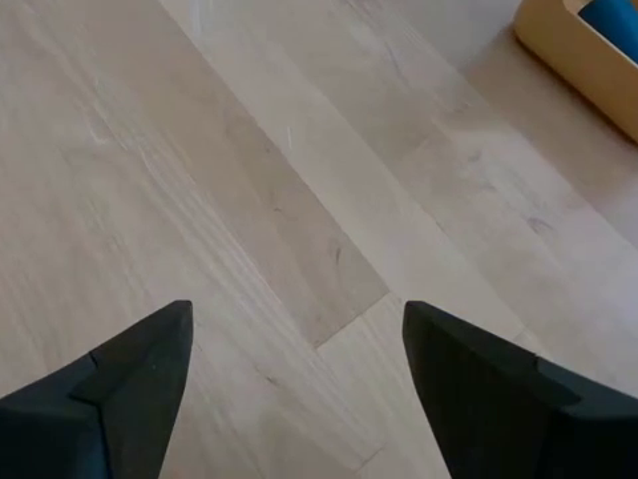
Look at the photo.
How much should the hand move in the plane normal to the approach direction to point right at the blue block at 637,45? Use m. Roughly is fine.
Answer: right: 0.22 / up: 0.07
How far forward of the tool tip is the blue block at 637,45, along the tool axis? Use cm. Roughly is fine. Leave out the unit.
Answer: 20
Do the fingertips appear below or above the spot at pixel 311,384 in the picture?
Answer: above
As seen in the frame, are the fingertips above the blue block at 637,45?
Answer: no
